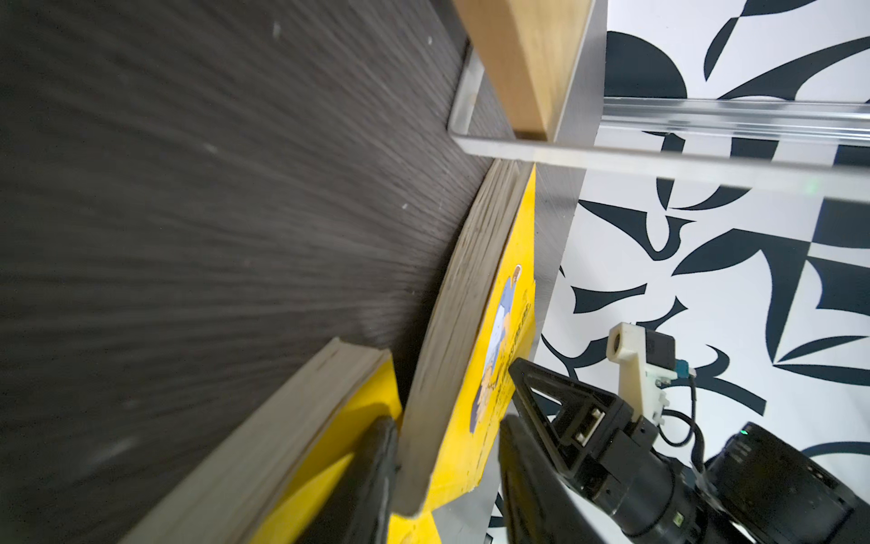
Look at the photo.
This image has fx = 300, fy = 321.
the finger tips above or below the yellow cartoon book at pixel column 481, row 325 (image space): Below.
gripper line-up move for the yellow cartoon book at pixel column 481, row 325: 15 millimeters to the right, then 16 millimeters up.
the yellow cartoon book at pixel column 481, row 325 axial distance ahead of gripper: 30 millimeters.
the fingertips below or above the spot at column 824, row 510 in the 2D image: Above.
